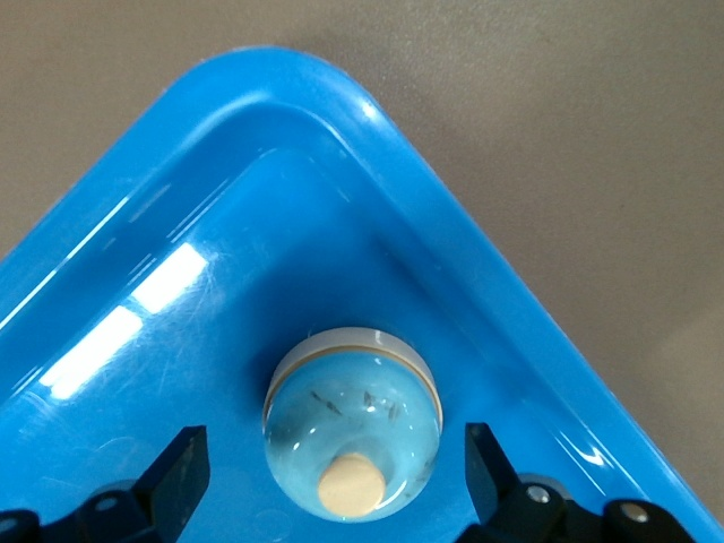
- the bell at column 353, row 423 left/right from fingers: Right by 0.7 centimetres
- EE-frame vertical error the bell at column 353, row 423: Up by 1.9 centimetres
